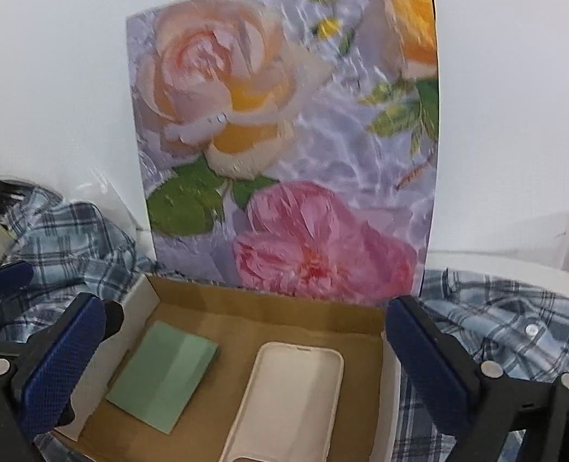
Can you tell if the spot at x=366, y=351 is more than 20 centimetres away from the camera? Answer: Yes.
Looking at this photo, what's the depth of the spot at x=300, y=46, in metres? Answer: Roughly 0.237 metres from the viewpoint.
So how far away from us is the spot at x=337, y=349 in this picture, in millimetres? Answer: I'd estimate 273 millimetres.
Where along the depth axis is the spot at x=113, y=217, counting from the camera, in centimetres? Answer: Roughly 42.9 centimetres.
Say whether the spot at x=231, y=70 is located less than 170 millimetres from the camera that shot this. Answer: No.
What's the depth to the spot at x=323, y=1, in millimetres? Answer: Roughly 216 millimetres from the viewpoint.
